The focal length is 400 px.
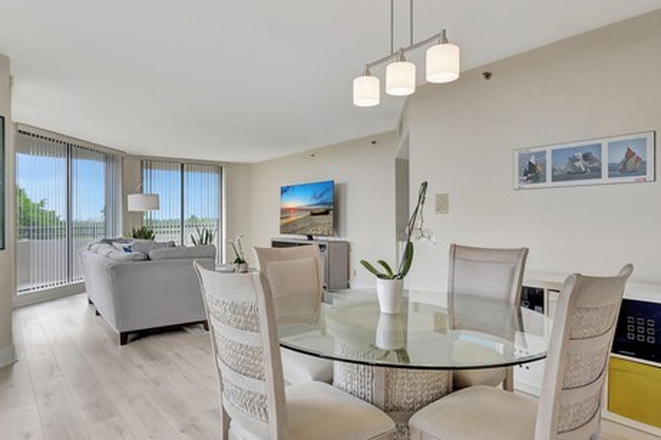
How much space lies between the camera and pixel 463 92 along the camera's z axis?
3.56 m

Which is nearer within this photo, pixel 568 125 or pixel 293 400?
pixel 293 400

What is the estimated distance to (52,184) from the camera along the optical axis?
592 cm

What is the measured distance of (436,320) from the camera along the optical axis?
1.93 metres

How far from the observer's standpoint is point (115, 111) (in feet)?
15.1

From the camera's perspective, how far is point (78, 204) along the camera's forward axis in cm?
638

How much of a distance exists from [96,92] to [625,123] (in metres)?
4.48

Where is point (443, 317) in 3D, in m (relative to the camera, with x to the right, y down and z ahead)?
(0.55, 0.48, 1.98)

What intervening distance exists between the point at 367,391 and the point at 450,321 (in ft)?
1.73

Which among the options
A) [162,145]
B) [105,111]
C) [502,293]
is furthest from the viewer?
[162,145]

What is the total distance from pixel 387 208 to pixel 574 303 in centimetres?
490

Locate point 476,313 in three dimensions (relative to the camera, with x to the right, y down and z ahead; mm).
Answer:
(731, 467, 2029)

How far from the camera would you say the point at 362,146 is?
21.0 feet

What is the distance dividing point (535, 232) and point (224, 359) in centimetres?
262

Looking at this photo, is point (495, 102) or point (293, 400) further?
point (495, 102)

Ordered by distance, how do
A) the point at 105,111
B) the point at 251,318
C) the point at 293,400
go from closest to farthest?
1. the point at 251,318
2. the point at 293,400
3. the point at 105,111

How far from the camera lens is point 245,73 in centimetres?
349

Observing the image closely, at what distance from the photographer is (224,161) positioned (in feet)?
29.2

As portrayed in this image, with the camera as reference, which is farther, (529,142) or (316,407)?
(529,142)

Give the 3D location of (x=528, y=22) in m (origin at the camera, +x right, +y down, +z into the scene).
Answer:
(1.28, -1.28, 2.62)

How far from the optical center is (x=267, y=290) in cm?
115

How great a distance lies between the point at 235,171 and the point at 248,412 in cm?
834

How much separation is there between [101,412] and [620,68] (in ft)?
13.0
